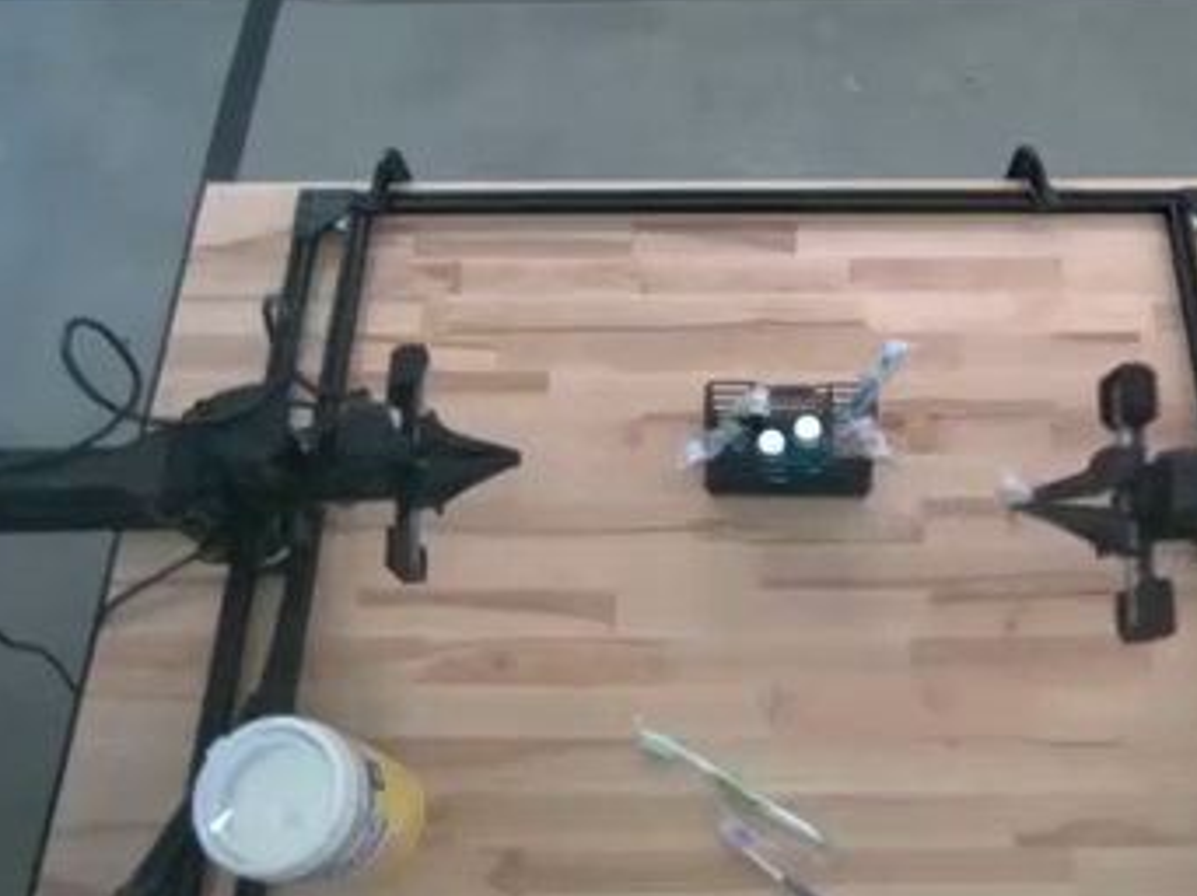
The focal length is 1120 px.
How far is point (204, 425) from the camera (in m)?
0.786
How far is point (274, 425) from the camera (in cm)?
78.8
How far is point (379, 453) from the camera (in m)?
0.811
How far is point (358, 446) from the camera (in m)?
0.806
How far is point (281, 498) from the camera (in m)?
0.862
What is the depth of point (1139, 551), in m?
0.763
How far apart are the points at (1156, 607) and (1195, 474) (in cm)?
9.4
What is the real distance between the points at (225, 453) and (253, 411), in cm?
3.5
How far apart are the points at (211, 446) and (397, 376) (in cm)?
15.2
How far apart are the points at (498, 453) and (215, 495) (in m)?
0.208
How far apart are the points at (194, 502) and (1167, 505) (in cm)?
69.6
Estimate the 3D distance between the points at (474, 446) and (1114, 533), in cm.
48.6
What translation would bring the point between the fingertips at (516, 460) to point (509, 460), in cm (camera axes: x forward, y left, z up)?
-0.7, 0.4, 0.1
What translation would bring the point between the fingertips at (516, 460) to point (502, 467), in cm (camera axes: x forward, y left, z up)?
-1.0, 0.9, -0.5
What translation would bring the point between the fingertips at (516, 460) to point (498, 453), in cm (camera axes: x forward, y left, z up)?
-0.7, 1.3, 0.6
